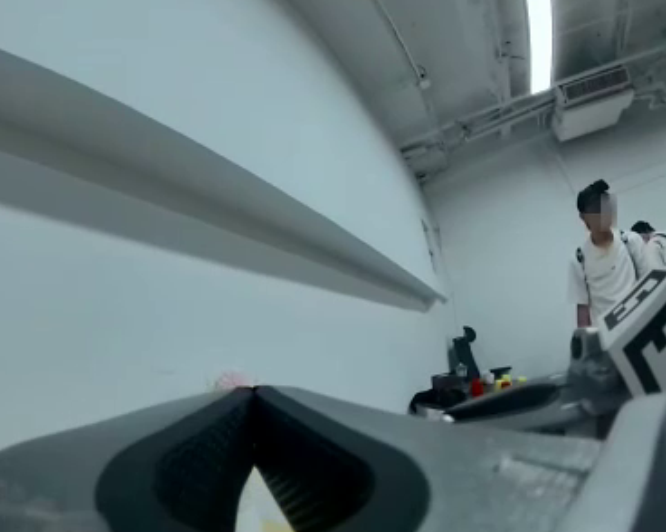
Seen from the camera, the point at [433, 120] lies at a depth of 101.8 in.
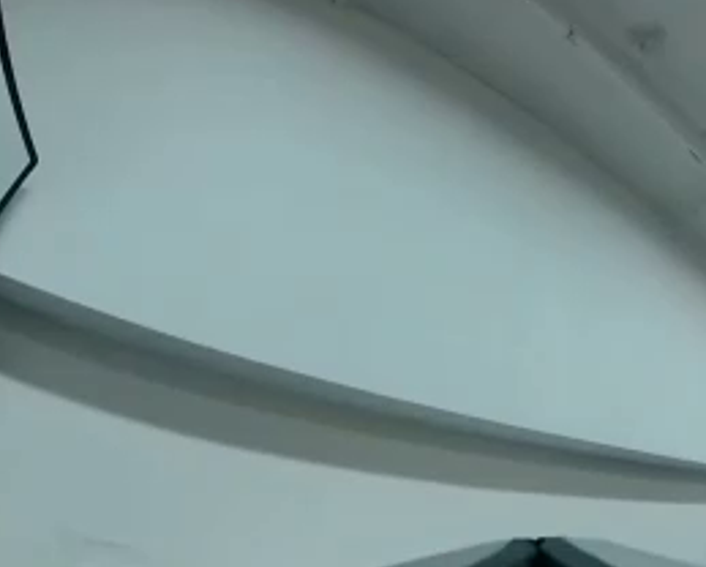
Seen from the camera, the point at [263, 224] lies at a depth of 41.4 in.
